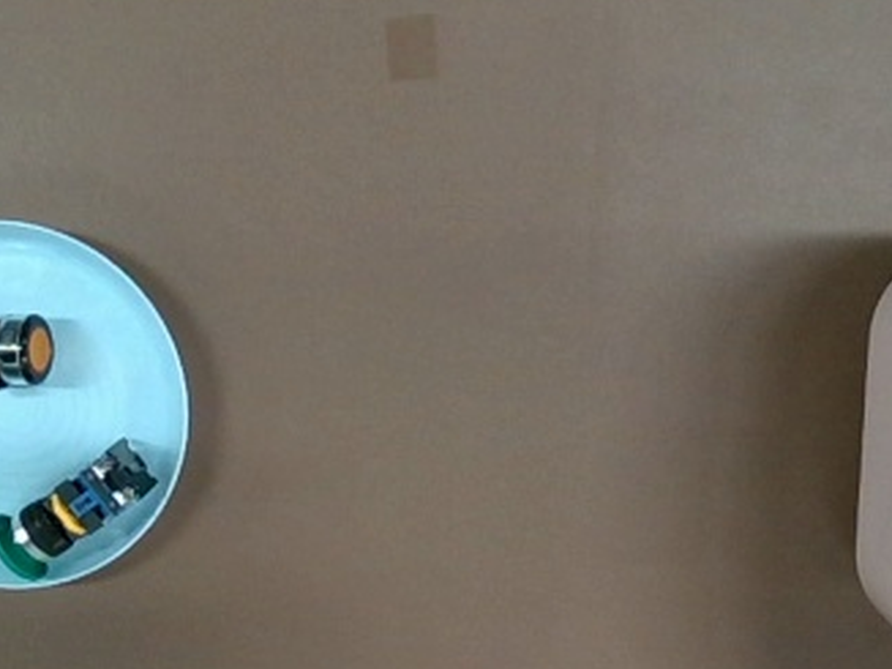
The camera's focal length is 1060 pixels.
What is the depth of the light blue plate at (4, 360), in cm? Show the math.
Real size ≈ 18.3 cm
Opposite edges: (4, 222), (4, 588)
Apparent size = 588 - 222 = 366 px
Distance = focal length × real size / apparent size = 1060 × 18.3 / 366 = 53.0 cm
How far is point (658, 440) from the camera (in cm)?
54.0
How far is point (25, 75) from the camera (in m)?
0.517
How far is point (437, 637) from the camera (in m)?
0.558
